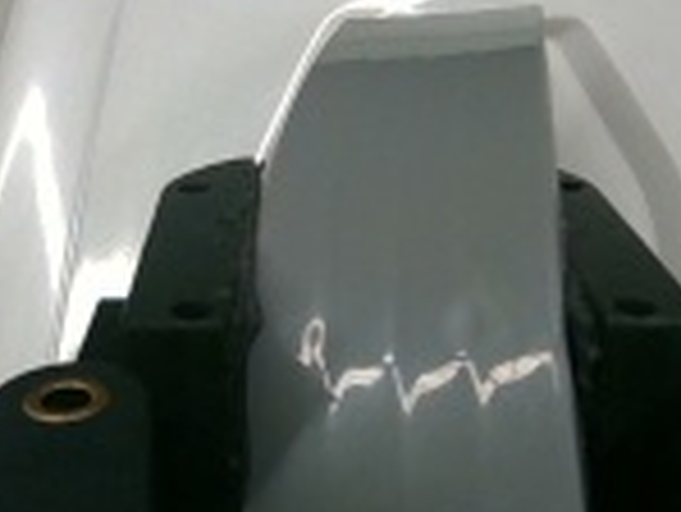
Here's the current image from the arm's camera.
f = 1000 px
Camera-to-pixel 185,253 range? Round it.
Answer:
About 9 centimetres.
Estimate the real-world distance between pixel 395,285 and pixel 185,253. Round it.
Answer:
About 2 centimetres.
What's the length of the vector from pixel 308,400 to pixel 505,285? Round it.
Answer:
About 2 centimetres.
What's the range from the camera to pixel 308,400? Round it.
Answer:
About 9 centimetres.
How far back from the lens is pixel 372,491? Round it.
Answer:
About 8 centimetres.
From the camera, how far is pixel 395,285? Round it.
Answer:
About 9 centimetres.
